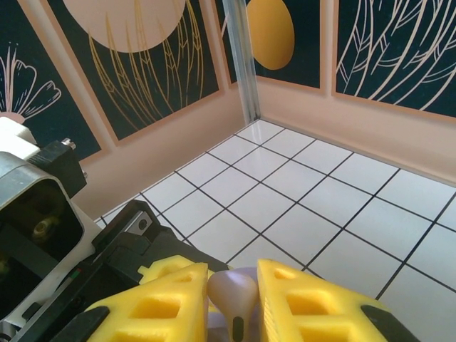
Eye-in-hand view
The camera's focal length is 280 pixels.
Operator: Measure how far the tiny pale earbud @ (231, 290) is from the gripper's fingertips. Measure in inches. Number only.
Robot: 0.2
